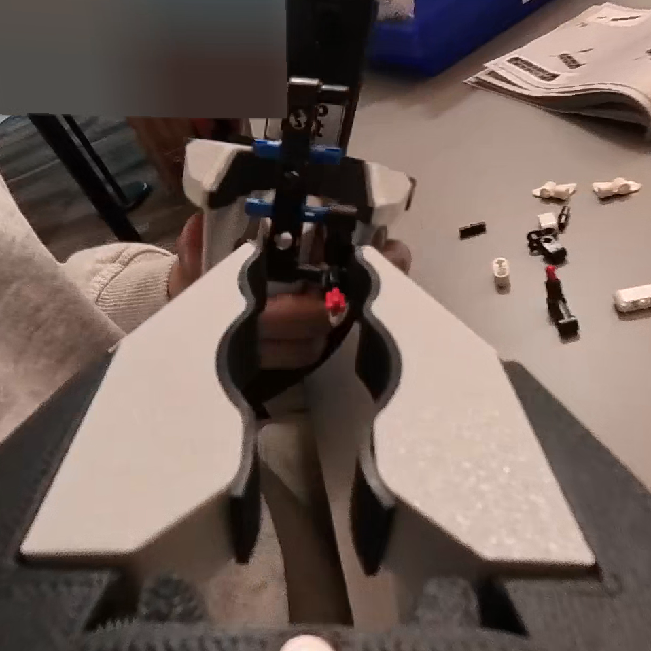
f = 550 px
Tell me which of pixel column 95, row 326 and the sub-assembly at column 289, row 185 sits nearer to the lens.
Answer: The sub-assembly at column 289, row 185 is in front.
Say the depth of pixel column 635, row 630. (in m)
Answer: It's 0.060 m away.
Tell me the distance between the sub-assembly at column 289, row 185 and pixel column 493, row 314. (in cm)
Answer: About 18.2 cm apart.
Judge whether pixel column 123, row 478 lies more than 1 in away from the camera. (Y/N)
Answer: Y.
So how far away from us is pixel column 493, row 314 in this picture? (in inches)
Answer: Roughly 11.4 in.
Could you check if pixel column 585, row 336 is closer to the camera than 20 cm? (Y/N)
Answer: N.
